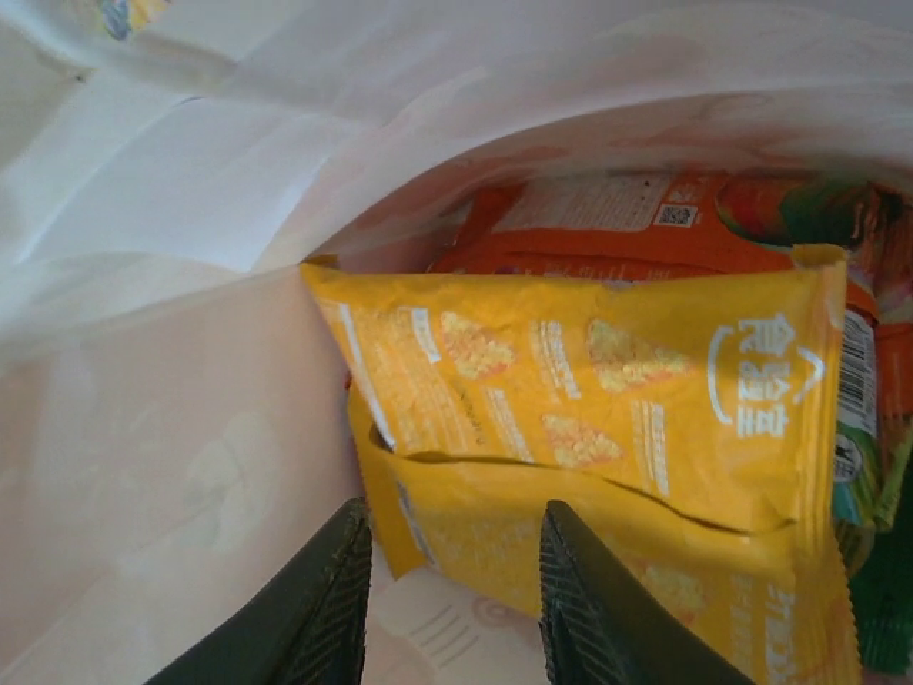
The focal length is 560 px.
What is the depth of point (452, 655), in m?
0.196
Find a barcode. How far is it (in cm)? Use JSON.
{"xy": [674, 214], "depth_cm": 18.9}
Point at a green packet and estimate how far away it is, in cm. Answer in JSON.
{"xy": [882, 585], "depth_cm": 16.2}
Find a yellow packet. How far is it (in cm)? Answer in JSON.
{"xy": [686, 391], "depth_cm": 10.5}
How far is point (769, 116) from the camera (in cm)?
13.6
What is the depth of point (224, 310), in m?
0.128
